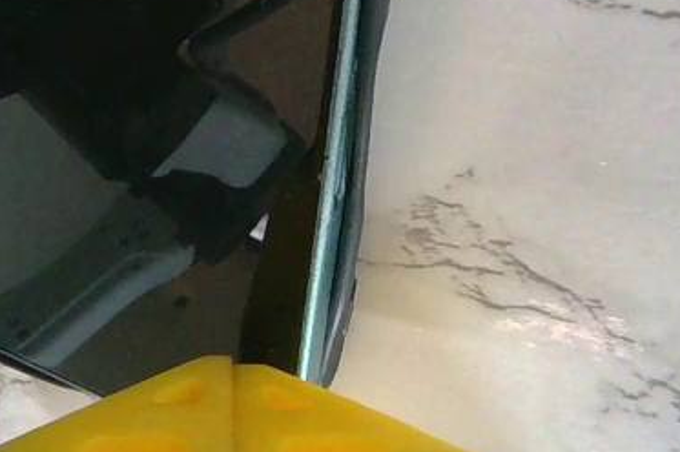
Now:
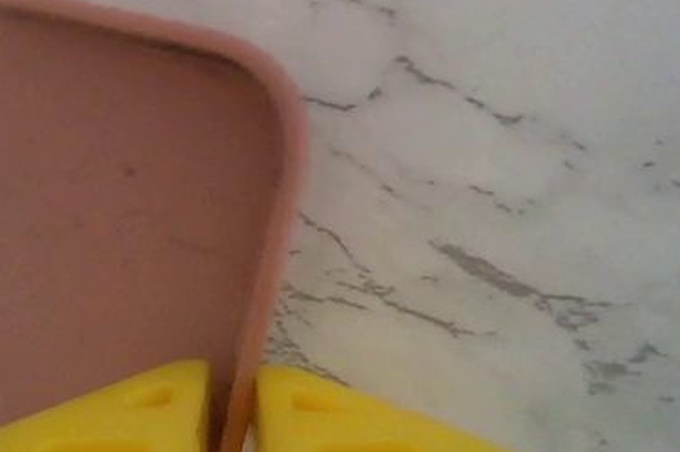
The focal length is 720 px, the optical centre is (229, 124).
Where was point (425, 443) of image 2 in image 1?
on the gripper
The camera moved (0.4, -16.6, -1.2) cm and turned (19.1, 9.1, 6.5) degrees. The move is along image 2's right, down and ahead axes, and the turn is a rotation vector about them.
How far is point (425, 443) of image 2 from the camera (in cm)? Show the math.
In image 1: it moves with the camera, so can't triangulate
Estimated depth ≈ 7.0 cm
